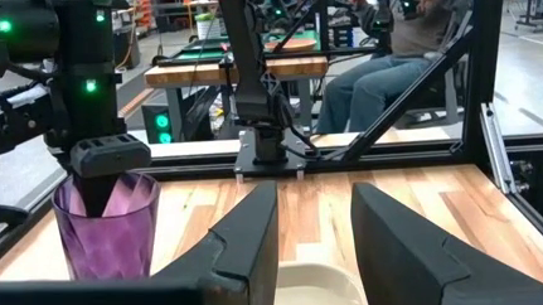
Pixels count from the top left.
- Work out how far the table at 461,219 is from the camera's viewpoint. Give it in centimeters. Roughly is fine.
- approx. 56 centimeters
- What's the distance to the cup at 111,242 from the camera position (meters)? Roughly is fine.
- approx. 0.36 meters
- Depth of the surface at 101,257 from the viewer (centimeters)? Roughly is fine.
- approx. 37 centimeters
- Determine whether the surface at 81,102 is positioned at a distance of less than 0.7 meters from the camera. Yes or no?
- yes
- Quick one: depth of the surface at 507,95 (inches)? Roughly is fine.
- approx. 127 inches
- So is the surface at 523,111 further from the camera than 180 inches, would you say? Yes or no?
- no
